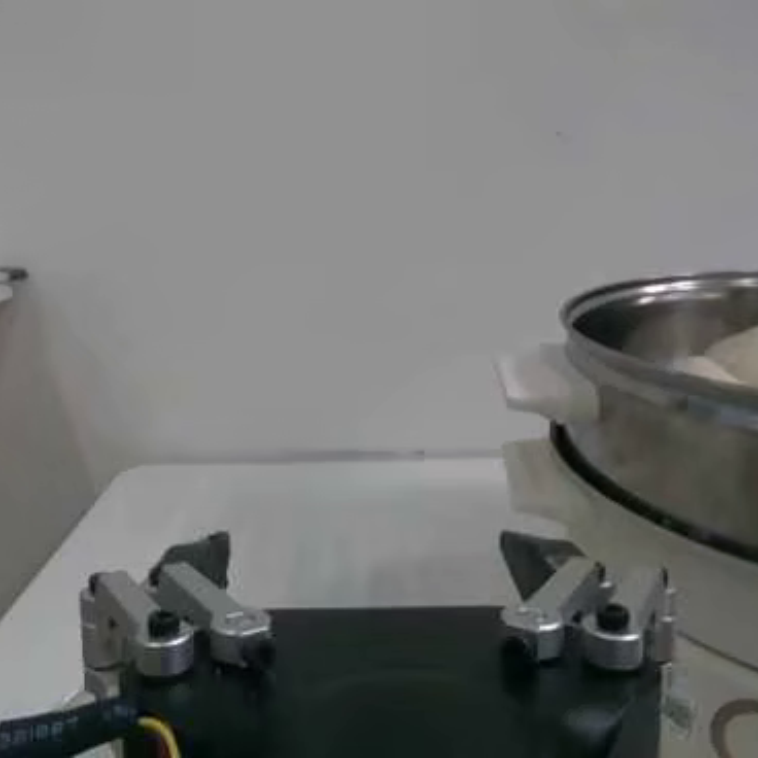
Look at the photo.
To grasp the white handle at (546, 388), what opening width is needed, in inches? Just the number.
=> 1.6
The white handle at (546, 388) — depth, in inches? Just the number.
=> 13.6
